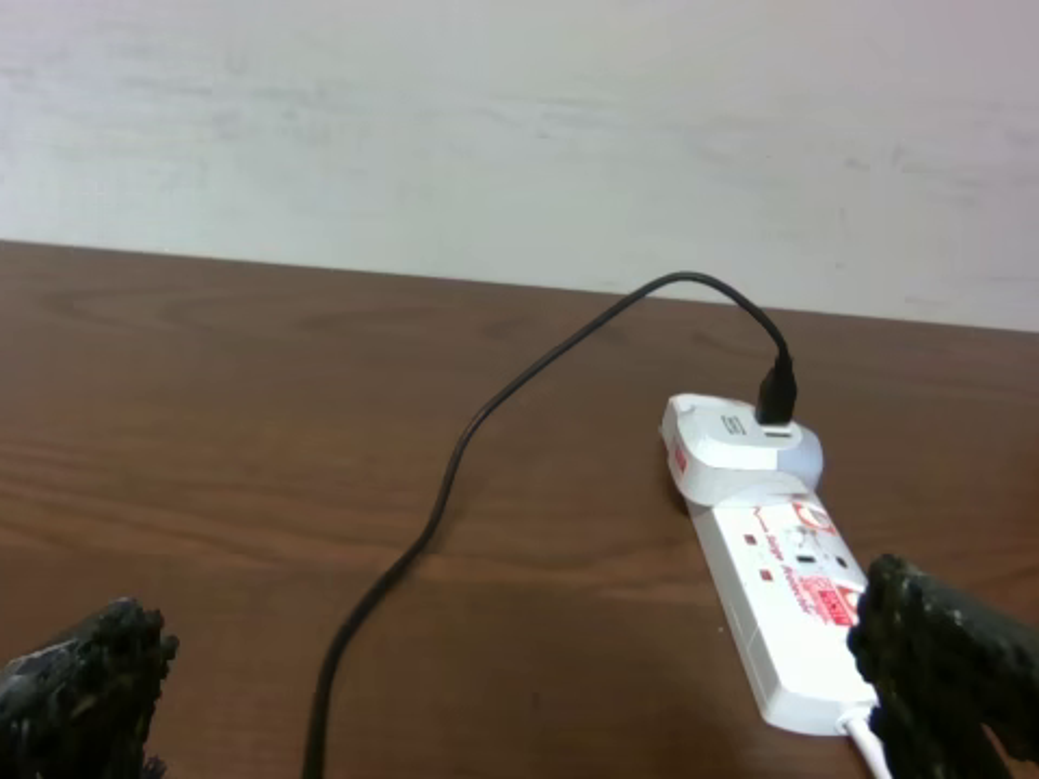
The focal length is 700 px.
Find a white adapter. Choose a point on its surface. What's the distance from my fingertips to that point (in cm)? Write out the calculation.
Where the fingertips would meet: at (481, 644), depth ≈ 9.5 cm
White adapter: at (745, 466), depth ≈ 33.3 cm
Ahead = object depth − fingertip depth = 33.3 − 9.5 = 23.8 cm
Right of the fingertips ≈ 12.5 cm
Down from the fingertips ≈ 0.3 cm
Total distance = √(ahead² + right² + down²) = √(23.8² + 12.5² + 0.3²) = 26.9 cm
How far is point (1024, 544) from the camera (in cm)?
37.8
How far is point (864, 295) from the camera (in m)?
0.62
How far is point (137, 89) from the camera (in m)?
0.55
